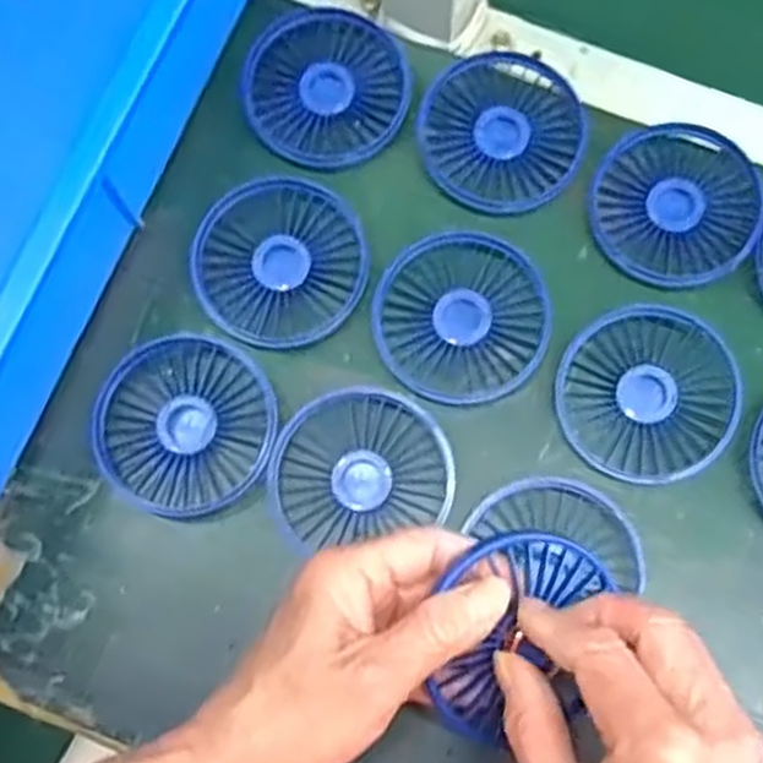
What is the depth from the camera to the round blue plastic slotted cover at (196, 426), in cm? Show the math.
Edge pixels: (92, 426), (277, 426)
Actual size across the view ~ 9.1 cm
Size in pixels = 277 - 92 = 185 px
Focal length ~ 880 px
Depth = focal length * actual size / size in pixels = 880 * 9.1 / 185 = 43.3 cm
